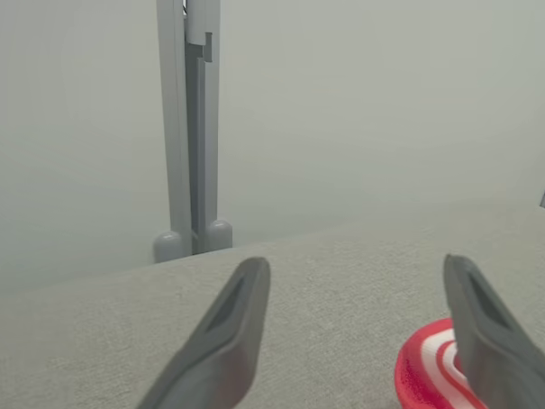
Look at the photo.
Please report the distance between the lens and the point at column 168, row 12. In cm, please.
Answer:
Roughly 54.8 centimetres
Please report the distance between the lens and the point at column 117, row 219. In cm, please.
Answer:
Roughly 61.8 centimetres
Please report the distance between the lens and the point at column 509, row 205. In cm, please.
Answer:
Roughly 51.9 centimetres
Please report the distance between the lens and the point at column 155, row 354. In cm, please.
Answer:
Roughly 26.1 centimetres
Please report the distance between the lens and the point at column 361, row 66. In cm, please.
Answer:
Roughly 69.0 centimetres
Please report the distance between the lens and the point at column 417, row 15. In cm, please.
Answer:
Roughly 69.3 centimetres
